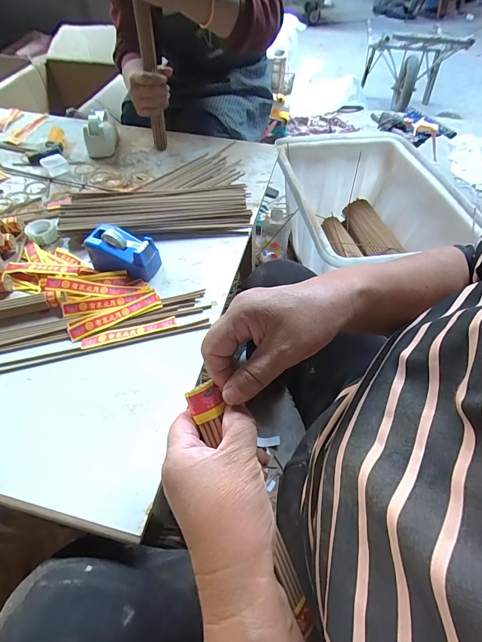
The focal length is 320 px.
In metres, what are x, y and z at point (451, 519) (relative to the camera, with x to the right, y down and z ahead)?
(0.092, 0.087, 0.141)

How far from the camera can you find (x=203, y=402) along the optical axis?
0.731ft

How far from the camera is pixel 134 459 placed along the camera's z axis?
1.119 feet

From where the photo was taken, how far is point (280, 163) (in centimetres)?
90.4

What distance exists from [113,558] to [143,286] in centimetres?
32.5

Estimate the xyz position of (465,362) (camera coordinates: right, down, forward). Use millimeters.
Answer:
(125, 23, 180)

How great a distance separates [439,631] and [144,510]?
264 millimetres

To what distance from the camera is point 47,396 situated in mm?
381

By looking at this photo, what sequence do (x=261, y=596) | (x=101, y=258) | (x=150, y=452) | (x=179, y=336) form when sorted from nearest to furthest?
(x=261, y=596), (x=150, y=452), (x=179, y=336), (x=101, y=258)

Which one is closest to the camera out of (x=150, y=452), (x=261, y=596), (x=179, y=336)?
(x=261, y=596)

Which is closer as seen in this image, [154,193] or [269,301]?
[269,301]

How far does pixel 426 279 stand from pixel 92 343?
0.386 metres

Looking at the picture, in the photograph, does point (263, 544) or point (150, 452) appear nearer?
point (263, 544)

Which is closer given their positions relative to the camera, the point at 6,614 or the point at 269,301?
the point at 269,301

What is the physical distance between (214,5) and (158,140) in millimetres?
259

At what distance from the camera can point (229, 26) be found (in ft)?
2.177

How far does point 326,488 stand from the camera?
0.198 m

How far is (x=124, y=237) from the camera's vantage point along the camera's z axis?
0.481 meters

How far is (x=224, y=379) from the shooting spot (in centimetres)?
22.6

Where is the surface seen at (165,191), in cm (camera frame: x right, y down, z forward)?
(-14.2, -24.2, 60.1)

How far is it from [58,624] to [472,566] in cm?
29.6

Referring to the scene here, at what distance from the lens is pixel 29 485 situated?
1.063 feet

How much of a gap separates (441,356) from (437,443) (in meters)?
0.051
